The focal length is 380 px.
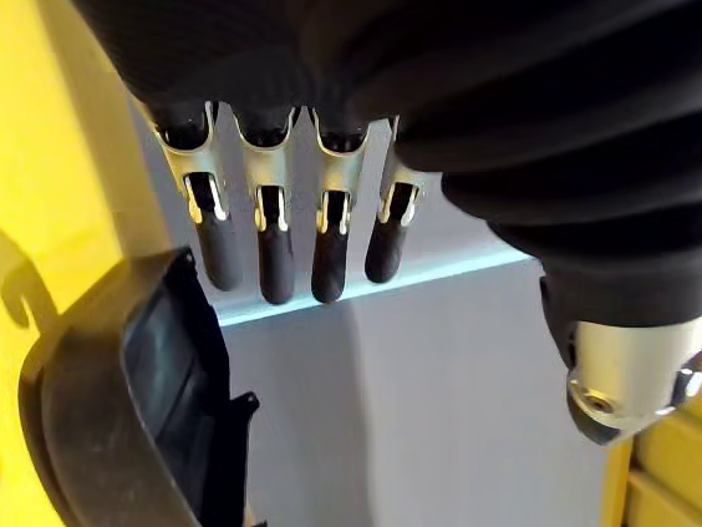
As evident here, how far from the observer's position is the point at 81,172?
0.222 m

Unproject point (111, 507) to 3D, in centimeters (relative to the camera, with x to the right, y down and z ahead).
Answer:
(-8.9, 9.1, 13.5)

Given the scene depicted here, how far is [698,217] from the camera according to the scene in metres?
0.066

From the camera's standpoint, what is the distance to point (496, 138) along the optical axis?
0.212 ft

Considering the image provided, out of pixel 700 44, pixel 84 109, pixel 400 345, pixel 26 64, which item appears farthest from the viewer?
pixel 400 345

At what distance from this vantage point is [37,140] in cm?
17.9

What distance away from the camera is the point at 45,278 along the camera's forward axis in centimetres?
16.2

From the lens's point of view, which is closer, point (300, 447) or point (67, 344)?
point (67, 344)

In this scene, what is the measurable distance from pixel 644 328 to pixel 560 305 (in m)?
0.020

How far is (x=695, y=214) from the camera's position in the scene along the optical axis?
6.6 cm

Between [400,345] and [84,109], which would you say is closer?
[84,109]

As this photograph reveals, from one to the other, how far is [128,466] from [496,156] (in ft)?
0.506

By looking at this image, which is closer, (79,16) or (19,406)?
(19,406)

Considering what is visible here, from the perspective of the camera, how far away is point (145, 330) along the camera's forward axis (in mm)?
203

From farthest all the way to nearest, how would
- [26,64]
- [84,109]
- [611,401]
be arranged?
[84,109] → [26,64] → [611,401]

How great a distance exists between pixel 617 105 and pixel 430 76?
0.091 ft

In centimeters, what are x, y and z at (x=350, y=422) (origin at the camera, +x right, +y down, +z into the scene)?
(-0.1, 32.4, 74.5)

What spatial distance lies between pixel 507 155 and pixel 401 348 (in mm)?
687

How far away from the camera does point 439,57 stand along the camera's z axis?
0.062m

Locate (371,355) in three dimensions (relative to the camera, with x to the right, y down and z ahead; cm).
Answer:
(4.0, 17.9, 71.6)

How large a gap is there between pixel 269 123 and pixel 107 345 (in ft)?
0.347

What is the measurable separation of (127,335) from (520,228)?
0.151 m

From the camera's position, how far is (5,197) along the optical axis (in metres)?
0.146
